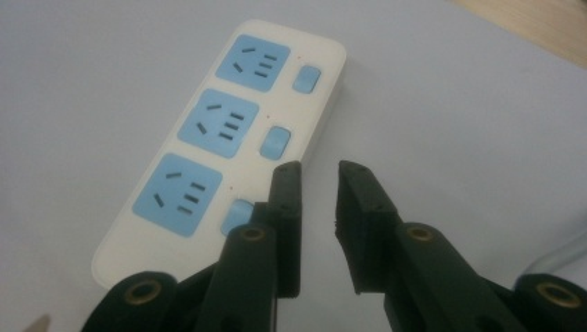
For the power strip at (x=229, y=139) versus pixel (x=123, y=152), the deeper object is pixel (x=123, y=152).
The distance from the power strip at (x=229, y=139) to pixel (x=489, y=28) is 20.0 centimeters.
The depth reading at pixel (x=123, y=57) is 21.2 centimeters.
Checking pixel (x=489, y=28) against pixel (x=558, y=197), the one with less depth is pixel (x=558, y=197).
